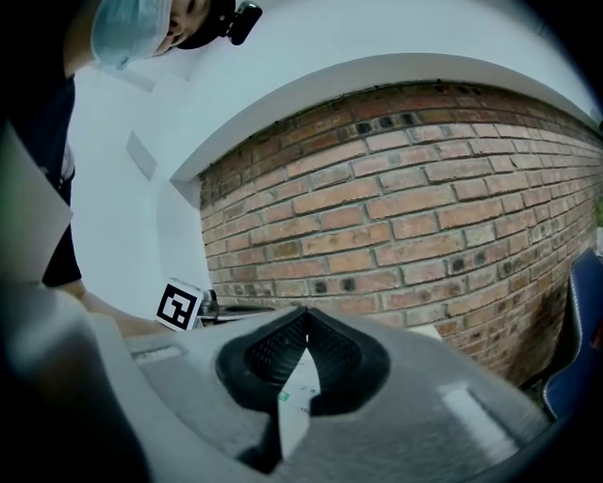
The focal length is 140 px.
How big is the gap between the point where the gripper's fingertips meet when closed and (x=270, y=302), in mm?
392

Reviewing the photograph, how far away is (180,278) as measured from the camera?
1.545ft

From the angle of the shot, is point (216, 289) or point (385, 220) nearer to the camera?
point (385, 220)

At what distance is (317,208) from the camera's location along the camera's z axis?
385 mm

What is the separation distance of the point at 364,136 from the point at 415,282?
41.3cm

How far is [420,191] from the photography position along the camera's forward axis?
287 mm

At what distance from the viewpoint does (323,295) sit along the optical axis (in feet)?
1.255

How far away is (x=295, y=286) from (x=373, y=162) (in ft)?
1.347

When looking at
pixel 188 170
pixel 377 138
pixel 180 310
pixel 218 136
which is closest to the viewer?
pixel 180 310

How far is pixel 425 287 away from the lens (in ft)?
0.936

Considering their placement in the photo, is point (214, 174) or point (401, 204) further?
point (214, 174)

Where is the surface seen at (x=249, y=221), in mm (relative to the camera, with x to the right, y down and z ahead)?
(-192, -61, 474)

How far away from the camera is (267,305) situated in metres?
0.454

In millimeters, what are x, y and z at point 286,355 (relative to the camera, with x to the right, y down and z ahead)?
(-12, 79, 81)

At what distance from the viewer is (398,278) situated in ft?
1.024

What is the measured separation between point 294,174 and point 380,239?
30.5 cm

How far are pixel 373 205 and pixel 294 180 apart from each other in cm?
23.7

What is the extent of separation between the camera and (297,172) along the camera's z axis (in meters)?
0.405

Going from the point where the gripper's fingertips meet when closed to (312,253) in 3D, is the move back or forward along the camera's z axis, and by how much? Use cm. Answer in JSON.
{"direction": "forward", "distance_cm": 28.6}

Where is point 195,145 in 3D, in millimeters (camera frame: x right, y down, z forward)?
(-382, -327, 374)

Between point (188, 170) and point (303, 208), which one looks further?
point (188, 170)

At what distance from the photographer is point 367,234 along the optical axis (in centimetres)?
33.9

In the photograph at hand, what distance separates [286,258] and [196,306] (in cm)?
28.3

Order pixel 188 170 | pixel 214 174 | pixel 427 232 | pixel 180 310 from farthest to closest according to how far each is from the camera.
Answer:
pixel 214 174 → pixel 188 170 → pixel 427 232 → pixel 180 310

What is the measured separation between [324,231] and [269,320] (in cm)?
31.9

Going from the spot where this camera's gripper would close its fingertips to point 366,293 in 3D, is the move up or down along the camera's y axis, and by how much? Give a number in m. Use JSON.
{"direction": "down", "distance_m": 0.090}

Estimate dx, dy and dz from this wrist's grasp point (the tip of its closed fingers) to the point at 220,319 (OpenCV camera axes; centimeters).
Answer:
(-12.0, 6.8, 7.3)
